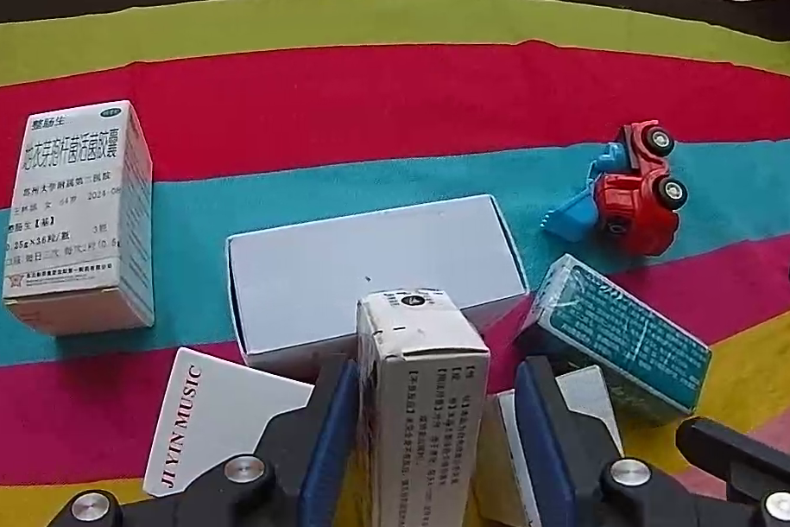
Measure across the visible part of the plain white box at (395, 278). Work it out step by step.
Actual size ≈ 8.4 cm
Edges: (231, 308), (518, 256)
Apparent size = √((518 − 231)² + (308 − 256)²) = 292 px
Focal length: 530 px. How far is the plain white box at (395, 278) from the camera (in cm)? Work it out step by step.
Distance from the camera = focal length × actual size / apparent size = 530 × 8.4 / 292 = 15.2 cm
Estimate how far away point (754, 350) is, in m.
0.214
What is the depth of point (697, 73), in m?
0.303
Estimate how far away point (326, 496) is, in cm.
8.2
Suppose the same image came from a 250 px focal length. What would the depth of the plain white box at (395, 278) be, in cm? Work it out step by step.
Distance from the camera = focal length × actual size / apparent size = 250 × 8.4 / 292 = 7.2 cm
